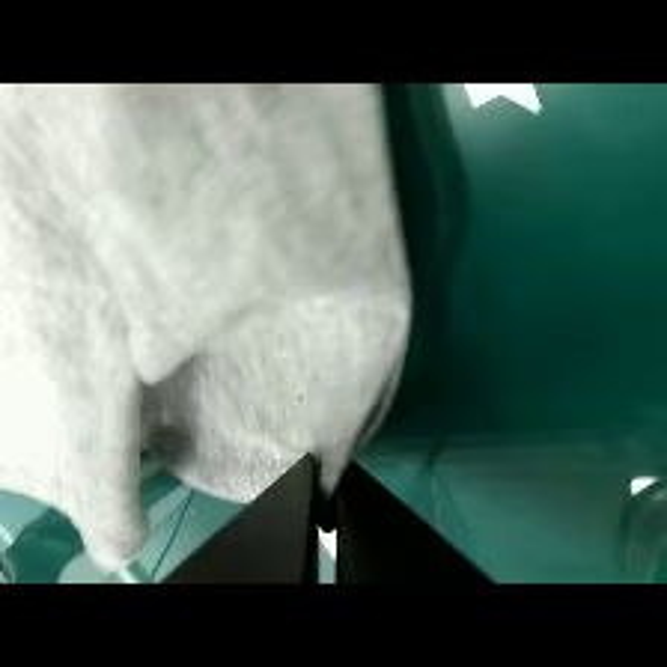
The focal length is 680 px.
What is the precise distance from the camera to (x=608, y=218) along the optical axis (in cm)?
11.1

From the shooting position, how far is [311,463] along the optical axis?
15.9 cm

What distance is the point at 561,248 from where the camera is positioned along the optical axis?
118 mm

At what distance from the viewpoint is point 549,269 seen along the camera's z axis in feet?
0.398

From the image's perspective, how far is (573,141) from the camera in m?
0.107

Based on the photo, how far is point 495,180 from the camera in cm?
11.6

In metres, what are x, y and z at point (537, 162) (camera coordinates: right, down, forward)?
(0.040, -0.034, 0.111)

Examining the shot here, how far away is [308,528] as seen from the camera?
0.416 ft

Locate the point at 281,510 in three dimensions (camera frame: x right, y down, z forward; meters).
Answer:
(-0.002, 0.027, 0.131)

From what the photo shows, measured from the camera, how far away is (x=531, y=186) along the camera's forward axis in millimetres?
114

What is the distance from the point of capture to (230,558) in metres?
0.111
